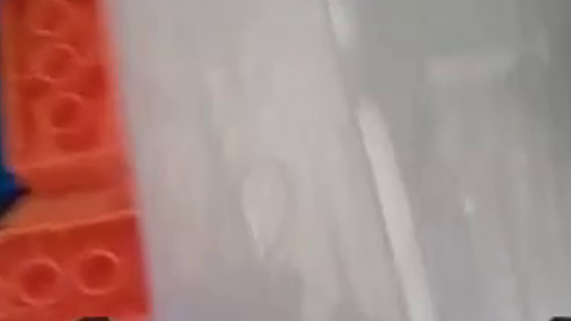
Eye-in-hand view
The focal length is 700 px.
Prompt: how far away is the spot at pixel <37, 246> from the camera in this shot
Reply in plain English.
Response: 18.8 cm or so.

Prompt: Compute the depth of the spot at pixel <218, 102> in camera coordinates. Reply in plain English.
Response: Its depth is about 26.1 cm.

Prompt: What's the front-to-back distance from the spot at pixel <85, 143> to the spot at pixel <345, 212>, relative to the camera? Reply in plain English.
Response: The spot at pixel <345, 212> sits 6.0 cm further back.

